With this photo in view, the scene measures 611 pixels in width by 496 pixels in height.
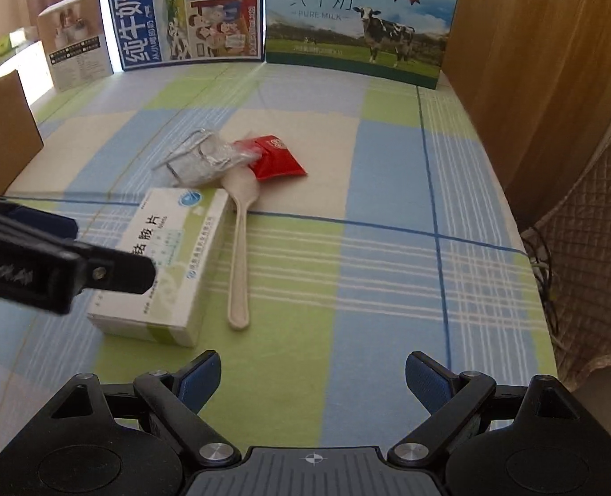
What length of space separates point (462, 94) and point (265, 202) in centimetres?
53.7

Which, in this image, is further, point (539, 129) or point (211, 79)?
point (539, 129)

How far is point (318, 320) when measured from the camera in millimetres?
202

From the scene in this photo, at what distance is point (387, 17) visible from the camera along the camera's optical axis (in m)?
0.38

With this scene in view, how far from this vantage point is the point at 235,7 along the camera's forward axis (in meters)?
0.41

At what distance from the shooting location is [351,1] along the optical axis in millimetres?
372

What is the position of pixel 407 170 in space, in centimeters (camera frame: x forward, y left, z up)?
(30.4, -9.7, 7.6)

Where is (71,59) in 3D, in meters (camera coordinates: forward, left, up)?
(0.433, 0.439, 0.367)

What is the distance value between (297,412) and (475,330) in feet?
0.42

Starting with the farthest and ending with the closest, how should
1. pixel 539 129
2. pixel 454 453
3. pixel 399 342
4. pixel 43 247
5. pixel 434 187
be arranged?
1. pixel 539 129
2. pixel 434 187
3. pixel 399 342
4. pixel 43 247
5. pixel 454 453

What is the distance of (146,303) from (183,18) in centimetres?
48.8

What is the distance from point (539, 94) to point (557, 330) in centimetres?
51.0

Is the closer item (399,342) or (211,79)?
(399,342)

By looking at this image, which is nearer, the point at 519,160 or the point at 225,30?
the point at 225,30

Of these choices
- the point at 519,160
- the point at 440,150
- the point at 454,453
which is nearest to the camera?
the point at 454,453

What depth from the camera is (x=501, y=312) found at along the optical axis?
207mm

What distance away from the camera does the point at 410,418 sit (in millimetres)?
162

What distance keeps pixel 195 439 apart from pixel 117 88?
1.894 ft

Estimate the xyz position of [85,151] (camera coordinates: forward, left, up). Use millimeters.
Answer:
(327, 266, 122)

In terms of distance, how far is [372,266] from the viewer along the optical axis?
0.23 m

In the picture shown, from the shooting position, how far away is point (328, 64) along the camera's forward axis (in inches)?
18.11

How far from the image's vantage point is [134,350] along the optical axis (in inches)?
7.16

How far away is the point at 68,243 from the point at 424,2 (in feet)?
1.58
